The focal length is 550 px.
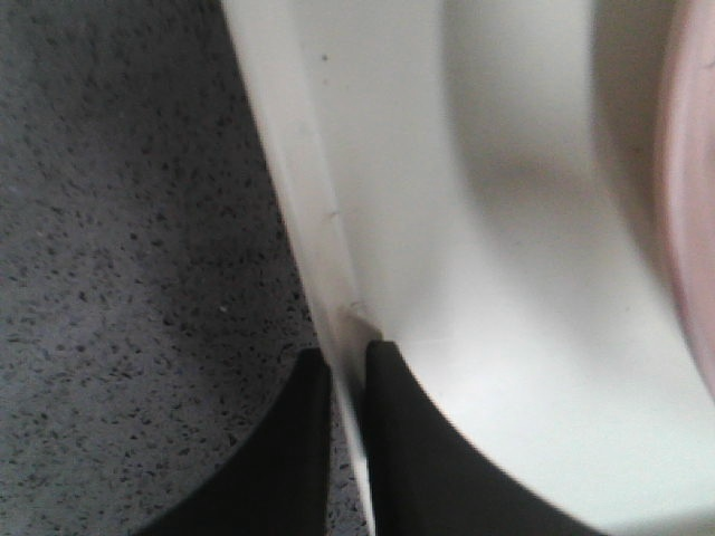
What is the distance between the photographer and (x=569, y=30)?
0.109 metres

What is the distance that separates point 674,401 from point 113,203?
165mm

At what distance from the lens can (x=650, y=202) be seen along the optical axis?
12.1 centimetres

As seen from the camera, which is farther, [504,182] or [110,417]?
[110,417]

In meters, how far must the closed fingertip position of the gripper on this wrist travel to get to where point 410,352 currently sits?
0.023

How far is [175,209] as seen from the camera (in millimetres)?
171

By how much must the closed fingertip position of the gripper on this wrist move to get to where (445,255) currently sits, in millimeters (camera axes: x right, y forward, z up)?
(23, 8, 27)

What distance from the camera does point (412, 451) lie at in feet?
0.254

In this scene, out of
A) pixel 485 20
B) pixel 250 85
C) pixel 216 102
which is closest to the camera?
pixel 485 20

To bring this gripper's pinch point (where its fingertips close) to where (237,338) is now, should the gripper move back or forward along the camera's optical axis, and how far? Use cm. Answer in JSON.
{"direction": "forward", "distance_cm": 5.6}

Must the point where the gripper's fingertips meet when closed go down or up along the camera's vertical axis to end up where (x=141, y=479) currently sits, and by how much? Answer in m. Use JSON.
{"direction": "down", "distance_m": 0.048}

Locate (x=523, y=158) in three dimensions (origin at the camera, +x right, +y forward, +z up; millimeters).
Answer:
(39, 120, 18)

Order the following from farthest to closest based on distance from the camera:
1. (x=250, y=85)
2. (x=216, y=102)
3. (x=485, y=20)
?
(x=216, y=102) → (x=250, y=85) → (x=485, y=20)

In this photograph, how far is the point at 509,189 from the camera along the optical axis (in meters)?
0.122

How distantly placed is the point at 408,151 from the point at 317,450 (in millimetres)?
67

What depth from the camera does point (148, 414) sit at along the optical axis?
0.593 ft

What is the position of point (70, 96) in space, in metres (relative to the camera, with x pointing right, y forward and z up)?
(-0.082, 0.167, 0.044)

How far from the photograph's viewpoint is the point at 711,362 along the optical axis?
129mm

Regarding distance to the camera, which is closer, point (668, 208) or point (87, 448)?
point (668, 208)

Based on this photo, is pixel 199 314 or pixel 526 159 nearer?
pixel 526 159

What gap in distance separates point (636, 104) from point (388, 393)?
0.253ft

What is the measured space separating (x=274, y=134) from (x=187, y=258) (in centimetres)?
6.5

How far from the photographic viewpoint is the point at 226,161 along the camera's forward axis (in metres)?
0.169

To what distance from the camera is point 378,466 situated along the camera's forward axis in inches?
3.53

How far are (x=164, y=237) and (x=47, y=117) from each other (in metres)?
0.050

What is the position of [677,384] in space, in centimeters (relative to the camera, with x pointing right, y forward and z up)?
(8.2, 13.7, -3.5)

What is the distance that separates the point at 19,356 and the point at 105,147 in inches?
2.89
